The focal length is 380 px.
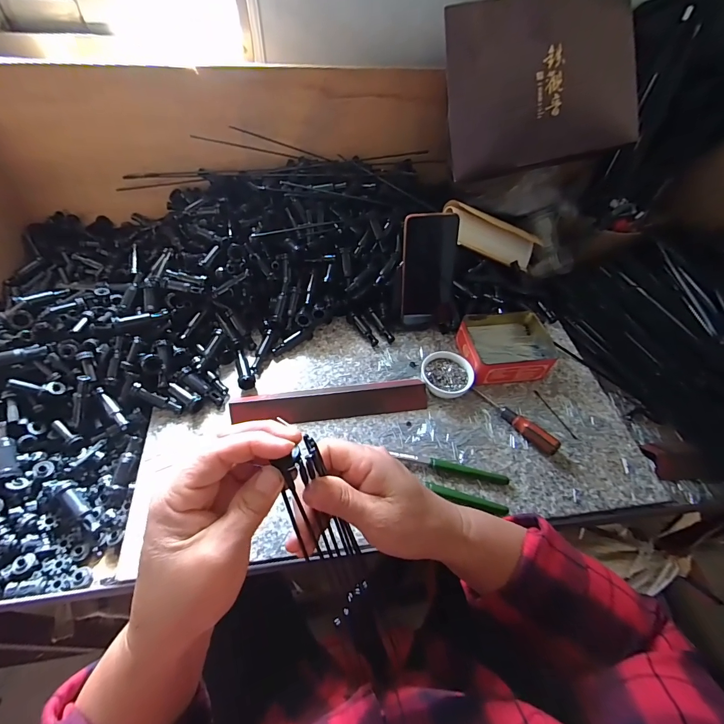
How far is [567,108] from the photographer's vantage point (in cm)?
54.7

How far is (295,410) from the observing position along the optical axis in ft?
1.644

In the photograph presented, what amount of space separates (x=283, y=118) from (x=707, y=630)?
1507 mm

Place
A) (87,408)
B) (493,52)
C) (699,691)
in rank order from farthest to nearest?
(493,52) → (87,408) → (699,691)

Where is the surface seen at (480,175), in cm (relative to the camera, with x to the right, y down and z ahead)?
(19.1, -30.1, 60.7)

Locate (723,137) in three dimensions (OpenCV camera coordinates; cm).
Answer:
(59.0, -36.6, 61.2)

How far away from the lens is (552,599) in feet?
0.931

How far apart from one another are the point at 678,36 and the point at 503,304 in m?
0.526

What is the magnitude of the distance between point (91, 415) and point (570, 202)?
2.802ft

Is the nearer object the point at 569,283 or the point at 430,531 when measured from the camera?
the point at 430,531

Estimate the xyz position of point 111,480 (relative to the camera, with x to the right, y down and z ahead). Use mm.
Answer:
(-298, 141, 447)

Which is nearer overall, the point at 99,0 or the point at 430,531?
the point at 430,531

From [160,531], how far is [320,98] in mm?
646

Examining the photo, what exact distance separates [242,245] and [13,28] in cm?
51.7

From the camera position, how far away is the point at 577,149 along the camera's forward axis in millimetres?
574

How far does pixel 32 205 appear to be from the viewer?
0.650 metres

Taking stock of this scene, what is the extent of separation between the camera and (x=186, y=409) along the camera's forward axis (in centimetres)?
49.2

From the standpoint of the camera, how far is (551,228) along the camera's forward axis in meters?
0.739

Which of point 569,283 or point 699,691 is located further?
point 569,283

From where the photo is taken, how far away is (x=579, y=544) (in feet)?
2.643

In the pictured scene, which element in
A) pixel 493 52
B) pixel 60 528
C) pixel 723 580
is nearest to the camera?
pixel 60 528

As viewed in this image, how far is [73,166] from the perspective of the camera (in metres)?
0.624

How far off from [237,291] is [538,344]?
18.71 inches
